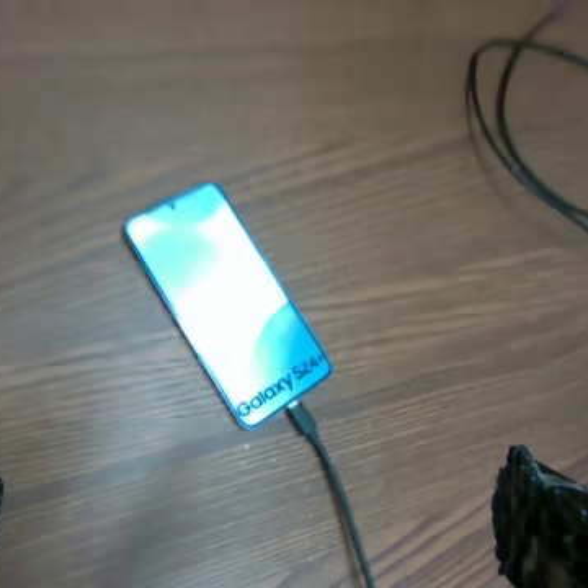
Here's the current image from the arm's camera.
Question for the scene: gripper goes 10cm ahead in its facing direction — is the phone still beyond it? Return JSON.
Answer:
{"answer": true}
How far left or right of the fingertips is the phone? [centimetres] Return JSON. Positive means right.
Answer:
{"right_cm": -1.1}
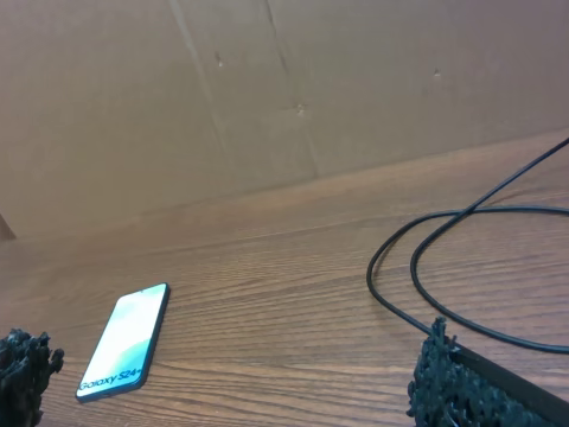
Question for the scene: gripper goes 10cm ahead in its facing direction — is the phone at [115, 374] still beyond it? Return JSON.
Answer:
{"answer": true}
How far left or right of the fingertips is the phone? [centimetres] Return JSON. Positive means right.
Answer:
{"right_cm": -12.1}
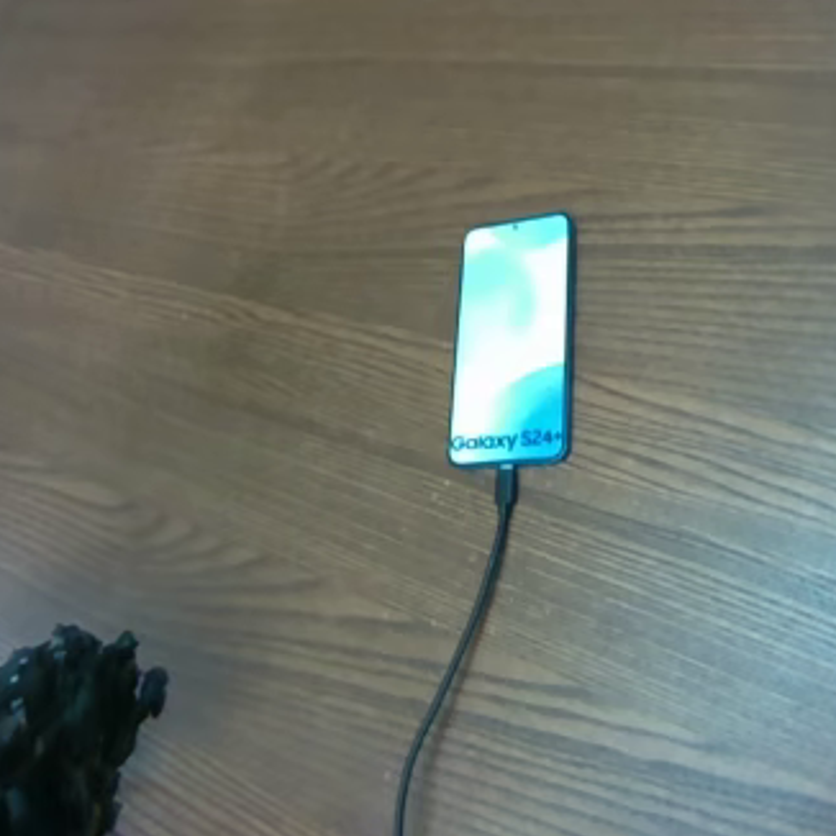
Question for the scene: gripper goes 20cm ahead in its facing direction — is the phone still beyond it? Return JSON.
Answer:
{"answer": true}
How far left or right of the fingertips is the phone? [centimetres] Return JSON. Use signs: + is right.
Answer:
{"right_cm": -1.8}
